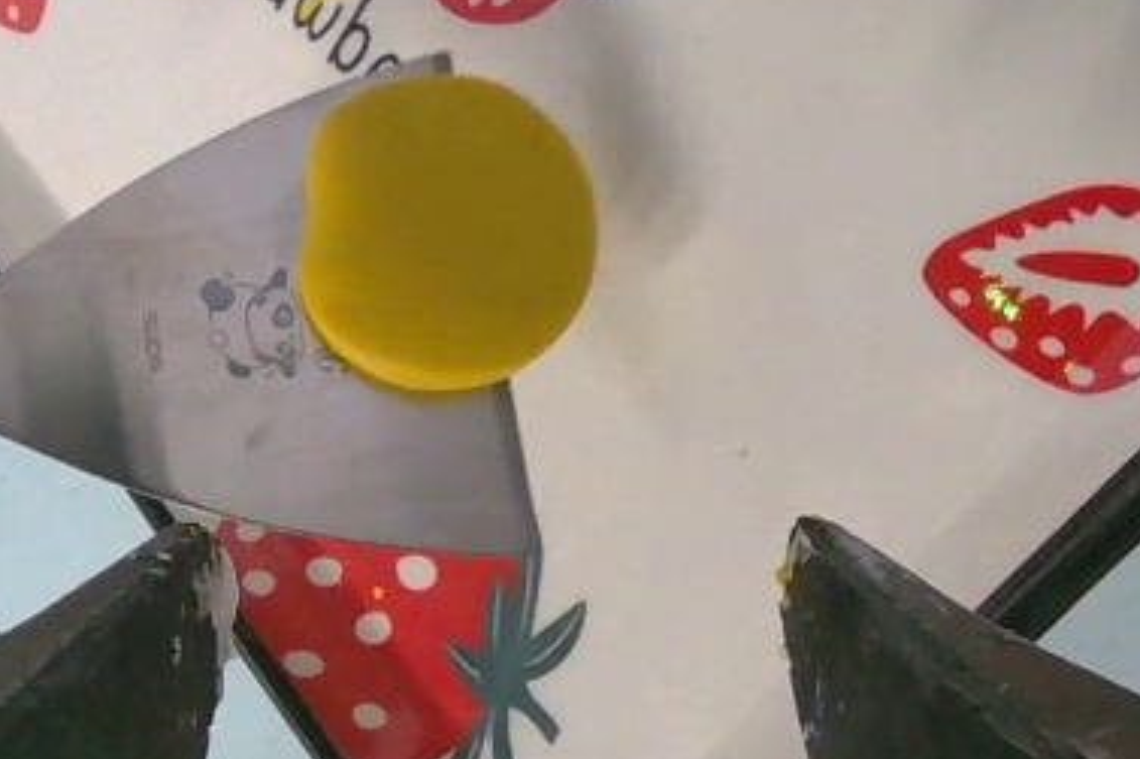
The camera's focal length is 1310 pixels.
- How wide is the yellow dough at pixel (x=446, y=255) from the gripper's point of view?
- approximately 47 millimetres
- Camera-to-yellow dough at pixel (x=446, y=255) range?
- approximately 205 millimetres
